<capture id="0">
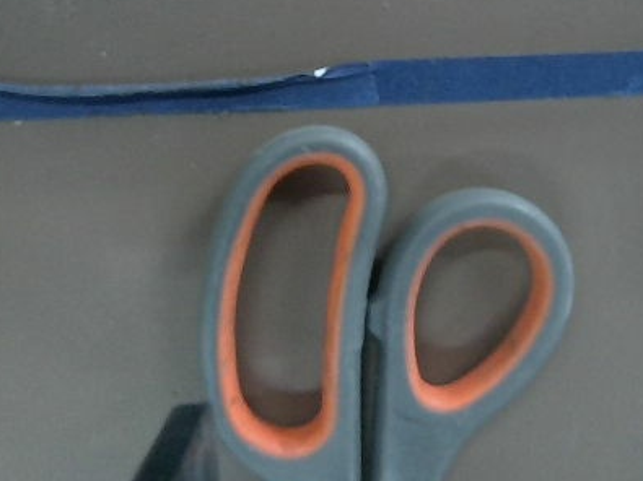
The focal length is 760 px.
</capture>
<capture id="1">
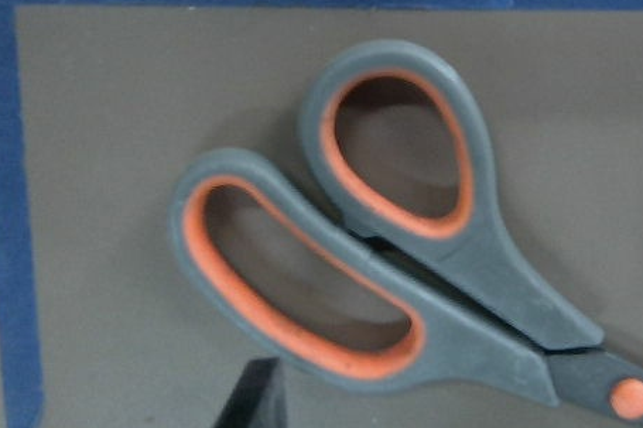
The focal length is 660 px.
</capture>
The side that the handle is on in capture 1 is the right.
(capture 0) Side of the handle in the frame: right.
